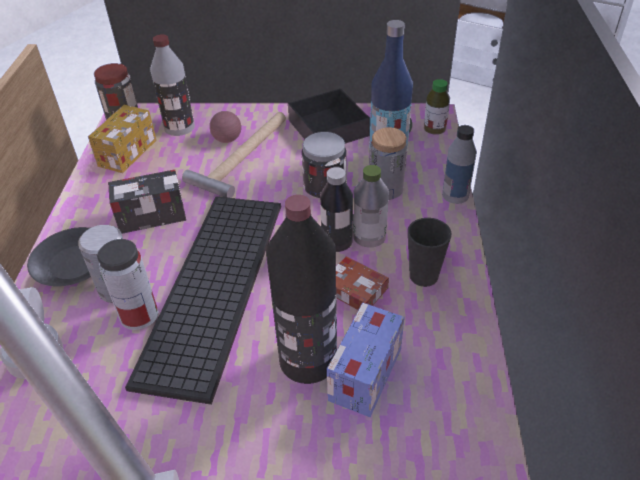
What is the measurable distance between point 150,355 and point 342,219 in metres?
0.378

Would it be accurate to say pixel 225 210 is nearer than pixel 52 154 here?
Yes

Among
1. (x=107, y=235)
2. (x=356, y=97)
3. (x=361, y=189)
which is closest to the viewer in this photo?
(x=107, y=235)

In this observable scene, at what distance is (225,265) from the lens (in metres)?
1.081

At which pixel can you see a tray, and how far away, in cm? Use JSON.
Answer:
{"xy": [329, 116], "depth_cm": 142.5}

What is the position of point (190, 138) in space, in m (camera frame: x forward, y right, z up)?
(1.383, -0.283, 0.222)

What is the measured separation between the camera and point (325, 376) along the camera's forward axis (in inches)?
36.46

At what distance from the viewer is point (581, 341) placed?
0.859m

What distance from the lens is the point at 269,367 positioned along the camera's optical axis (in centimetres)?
94.7

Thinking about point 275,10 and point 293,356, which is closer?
point 293,356

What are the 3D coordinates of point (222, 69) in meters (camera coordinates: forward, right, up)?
(1.600, -0.247, 0.432)

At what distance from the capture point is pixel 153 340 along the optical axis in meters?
0.971

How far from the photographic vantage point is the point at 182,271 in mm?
1075

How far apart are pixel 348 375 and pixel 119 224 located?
0.551 m

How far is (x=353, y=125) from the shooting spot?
4.365ft

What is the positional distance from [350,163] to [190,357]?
55.3 cm

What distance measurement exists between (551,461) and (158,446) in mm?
595

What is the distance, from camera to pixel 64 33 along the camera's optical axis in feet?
10.679
